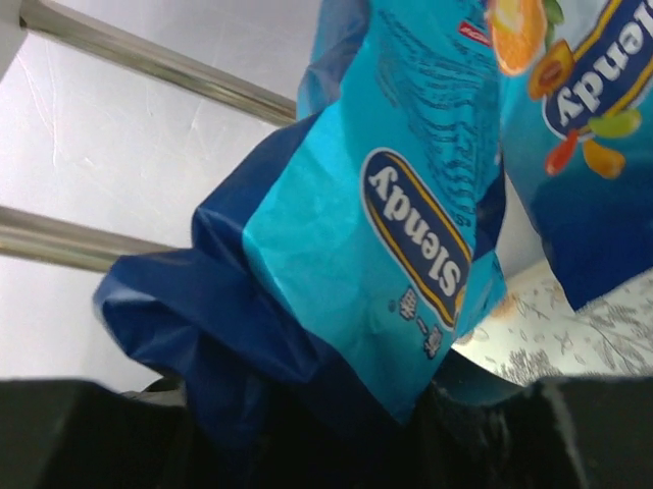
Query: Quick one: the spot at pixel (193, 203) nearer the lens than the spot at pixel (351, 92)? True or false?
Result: false
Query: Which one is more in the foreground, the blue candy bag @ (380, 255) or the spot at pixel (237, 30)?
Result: The blue candy bag @ (380, 255) sits closer.
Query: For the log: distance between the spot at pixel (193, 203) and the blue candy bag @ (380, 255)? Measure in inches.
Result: They're about 15.3 inches apart.
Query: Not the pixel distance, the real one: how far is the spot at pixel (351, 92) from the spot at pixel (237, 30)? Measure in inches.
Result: Around 13.5 inches.
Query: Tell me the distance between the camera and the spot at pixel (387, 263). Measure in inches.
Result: Somewhere near 3.1 inches.
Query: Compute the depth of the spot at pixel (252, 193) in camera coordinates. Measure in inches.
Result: Around 2.9 inches.
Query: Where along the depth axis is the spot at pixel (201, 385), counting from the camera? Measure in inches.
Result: 2.6 inches from the camera.
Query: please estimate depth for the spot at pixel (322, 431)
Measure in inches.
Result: Depth: 3.0 inches.
